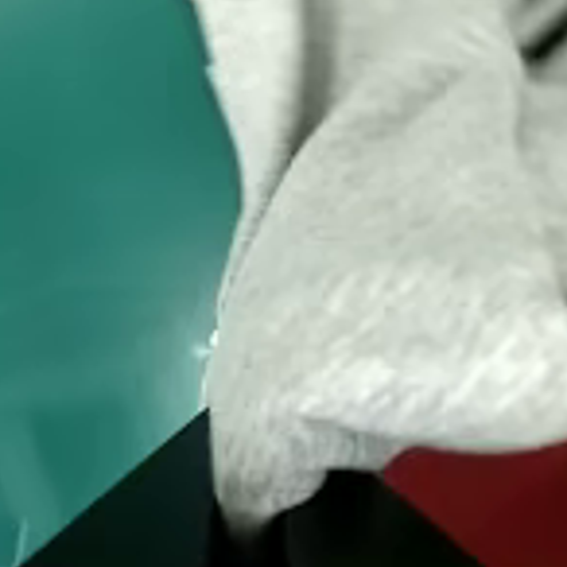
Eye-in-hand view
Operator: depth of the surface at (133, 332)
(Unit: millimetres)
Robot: 409 mm
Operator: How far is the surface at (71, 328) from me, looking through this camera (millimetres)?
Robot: 420 mm
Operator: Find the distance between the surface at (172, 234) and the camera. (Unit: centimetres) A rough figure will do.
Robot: 40 cm
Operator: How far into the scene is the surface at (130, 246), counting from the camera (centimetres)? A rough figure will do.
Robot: 41 cm
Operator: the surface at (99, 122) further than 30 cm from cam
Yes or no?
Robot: Yes
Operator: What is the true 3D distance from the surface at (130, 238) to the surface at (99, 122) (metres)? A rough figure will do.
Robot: 0.06 m
